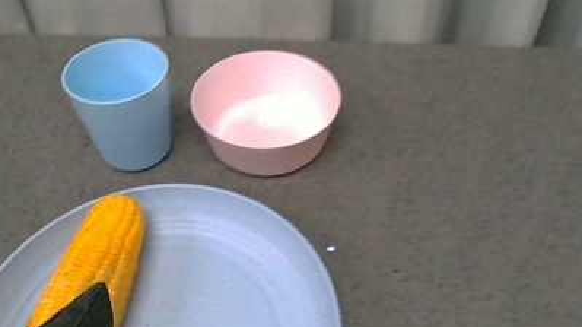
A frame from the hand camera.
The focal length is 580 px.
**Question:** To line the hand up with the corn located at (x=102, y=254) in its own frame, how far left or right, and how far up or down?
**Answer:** left by 124 mm / down by 154 mm

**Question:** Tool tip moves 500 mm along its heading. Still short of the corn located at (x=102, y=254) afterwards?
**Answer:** no

